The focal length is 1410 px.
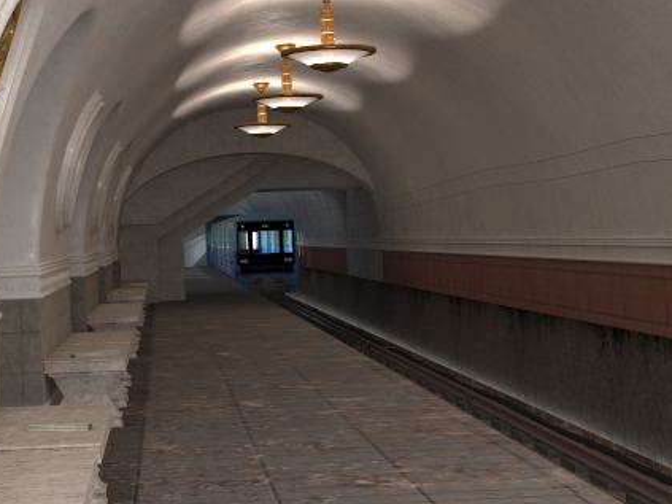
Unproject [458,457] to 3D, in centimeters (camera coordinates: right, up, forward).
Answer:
(73, -123, 870)

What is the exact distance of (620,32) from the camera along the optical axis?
12287 millimetres

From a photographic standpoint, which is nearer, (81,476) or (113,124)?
(81,476)

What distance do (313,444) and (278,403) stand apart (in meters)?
2.34

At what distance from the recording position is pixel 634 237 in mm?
14160

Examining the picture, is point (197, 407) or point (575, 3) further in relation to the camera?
point (575, 3)

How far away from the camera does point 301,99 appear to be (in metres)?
19.2

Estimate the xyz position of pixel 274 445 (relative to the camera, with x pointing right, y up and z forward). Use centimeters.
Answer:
(-41, -126, 933)

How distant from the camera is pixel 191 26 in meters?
14.5

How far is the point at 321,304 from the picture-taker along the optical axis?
1693 inches

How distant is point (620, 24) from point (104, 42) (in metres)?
4.56

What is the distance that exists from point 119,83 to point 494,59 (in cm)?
461

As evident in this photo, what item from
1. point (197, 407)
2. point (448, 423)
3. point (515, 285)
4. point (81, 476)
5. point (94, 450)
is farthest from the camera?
point (515, 285)

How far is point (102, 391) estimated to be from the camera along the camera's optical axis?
34.3ft

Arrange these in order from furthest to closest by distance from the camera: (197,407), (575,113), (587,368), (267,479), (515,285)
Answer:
1. (515,285)
2. (587,368)
3. (575,113)
4. (197,407)
5. (267,479)

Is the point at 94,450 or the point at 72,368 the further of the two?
the point at 72,368

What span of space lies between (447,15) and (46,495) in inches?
439

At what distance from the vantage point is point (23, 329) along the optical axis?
10.2 m

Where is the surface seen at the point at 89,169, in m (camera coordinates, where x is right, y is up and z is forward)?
(-2.83, 0.94, 16.01)

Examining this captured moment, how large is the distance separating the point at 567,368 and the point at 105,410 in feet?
35.0

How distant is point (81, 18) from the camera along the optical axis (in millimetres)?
9059

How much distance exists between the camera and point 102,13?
9.29m

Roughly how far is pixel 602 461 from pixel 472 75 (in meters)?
5.49
